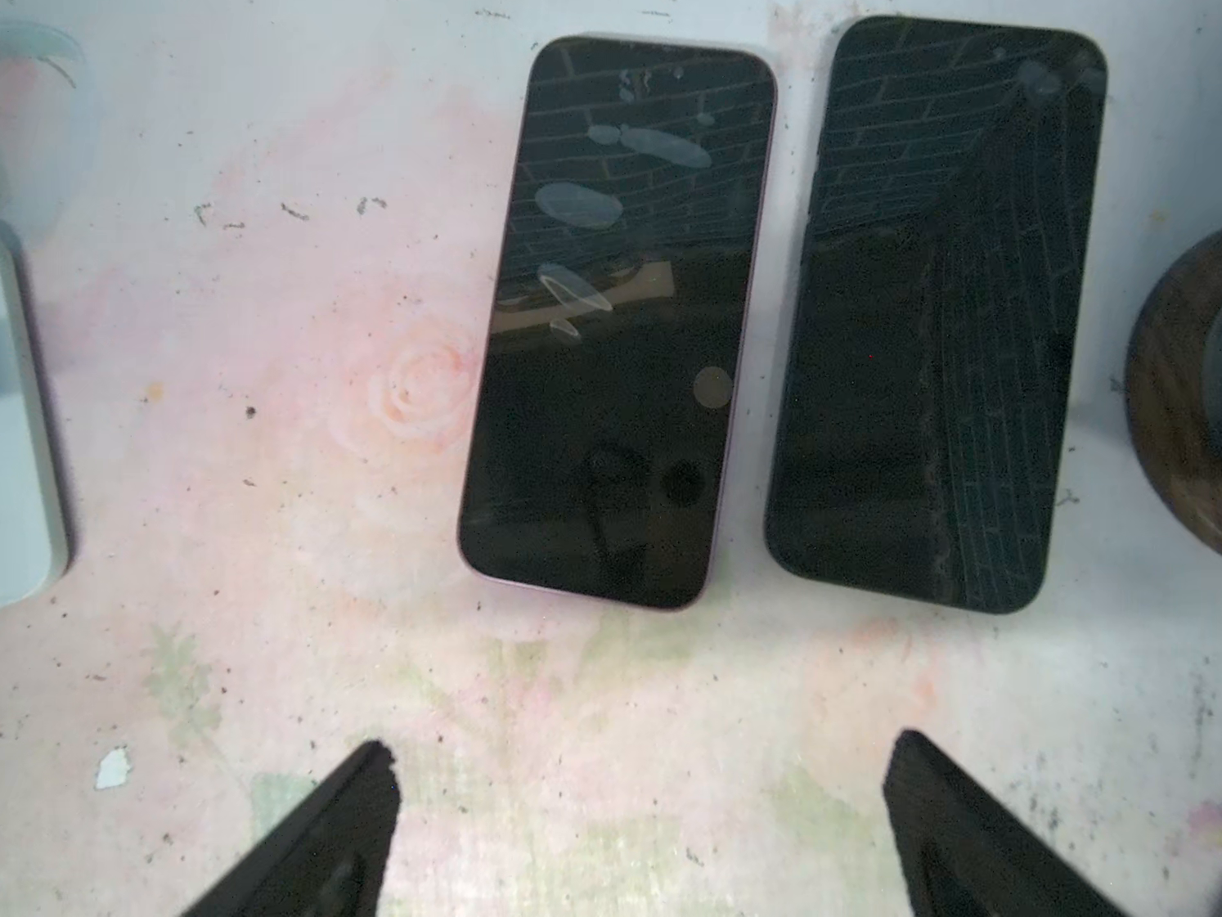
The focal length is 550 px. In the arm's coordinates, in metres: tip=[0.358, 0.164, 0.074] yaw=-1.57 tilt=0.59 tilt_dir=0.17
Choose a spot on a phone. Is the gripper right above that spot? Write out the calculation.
Phone: pixel (617, 318)
Where the gripper would land: (652, 667)
Offset right in the picture ≈ -0.007 m
Offset up in the picture ≈ 0.090 m
Picture right, in the arm's axes = (cos(yaw), sin(yaw)) = (cos(-1.57), sin(-1.57)) = (0.001, -1.000)
Picture up, in the arm's axes = (-sin(yaw), cos(yaw)) = (1.000, 0.001)
Move = offset right × picture right + offset up × picture up = -0.007 × (0.001, -1.000) + 0.090 × (1.000, 0.001) = (0.090, 0.007) m
New position = tip + move = (0.358, 0.164) + (0.090, 0.007) = (0.448, 0.171) m
Distance to move = √(0.090² + 0.007²) = 0.090 m
Lined up (within 0.02 m)? 0.090 ≥ 0.02, so no
